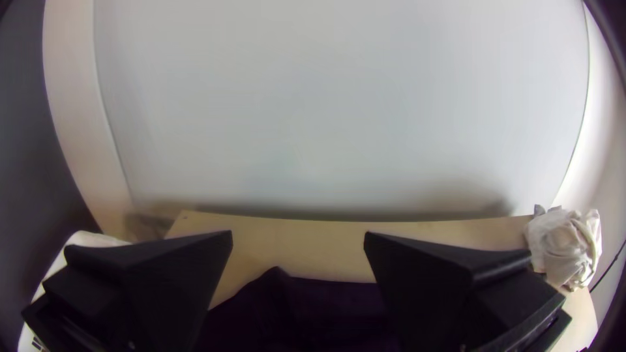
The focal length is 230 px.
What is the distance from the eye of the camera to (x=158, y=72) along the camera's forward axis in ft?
1.46

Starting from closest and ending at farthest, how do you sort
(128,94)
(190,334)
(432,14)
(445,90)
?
(190,334) < (432,14) < (445,90) < (128,94)

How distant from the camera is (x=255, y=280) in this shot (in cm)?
36.2

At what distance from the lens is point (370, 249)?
0.10 metres

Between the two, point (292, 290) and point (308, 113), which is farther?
point (308, 113)

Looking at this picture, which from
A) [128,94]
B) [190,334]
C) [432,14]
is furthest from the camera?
[128,94]

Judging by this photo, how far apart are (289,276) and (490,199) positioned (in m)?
0.70

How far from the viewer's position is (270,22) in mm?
371

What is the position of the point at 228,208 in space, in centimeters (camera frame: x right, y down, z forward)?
(-21.1, 8.6, 66.5)

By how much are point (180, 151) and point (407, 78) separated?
1.986ft

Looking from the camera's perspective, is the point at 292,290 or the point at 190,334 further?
the point at 292,290

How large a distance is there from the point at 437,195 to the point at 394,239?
61.6cm

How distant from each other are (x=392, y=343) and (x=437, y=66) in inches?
21.21

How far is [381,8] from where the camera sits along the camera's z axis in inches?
12.92

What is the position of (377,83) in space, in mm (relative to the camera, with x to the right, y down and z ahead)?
(169, -206, 424)

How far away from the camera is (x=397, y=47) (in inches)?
14.67

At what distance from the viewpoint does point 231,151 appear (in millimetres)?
552

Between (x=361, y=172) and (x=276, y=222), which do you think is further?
(x=361, y=172)

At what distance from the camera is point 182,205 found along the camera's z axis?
68.7 centimetres

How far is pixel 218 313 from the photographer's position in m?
0.30

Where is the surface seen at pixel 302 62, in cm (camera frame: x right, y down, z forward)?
(1.2, -24.2, 41.7)

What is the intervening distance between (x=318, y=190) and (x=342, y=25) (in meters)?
0.41

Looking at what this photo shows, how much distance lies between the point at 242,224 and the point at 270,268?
0.14 meters
